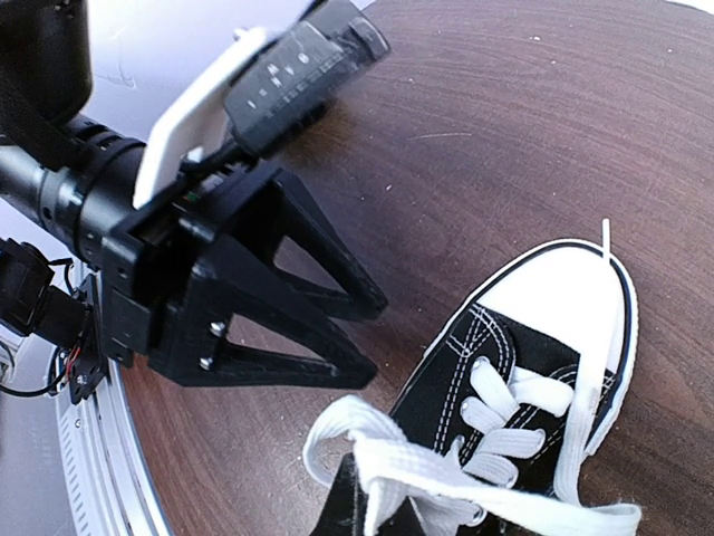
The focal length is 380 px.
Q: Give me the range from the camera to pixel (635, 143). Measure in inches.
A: Pixel (635, 143) sits about 8.1 inches away.
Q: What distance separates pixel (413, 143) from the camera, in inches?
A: 11.6 inches, roughly.
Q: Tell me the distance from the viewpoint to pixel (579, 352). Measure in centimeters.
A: Roughly 12.3 centimeters from the viewpoint.
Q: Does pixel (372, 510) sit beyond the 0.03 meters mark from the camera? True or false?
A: True.
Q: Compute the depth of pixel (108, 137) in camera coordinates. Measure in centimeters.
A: About 13.6 centimeters.
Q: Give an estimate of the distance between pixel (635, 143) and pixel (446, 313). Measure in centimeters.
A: 17.9 centimeters or so.
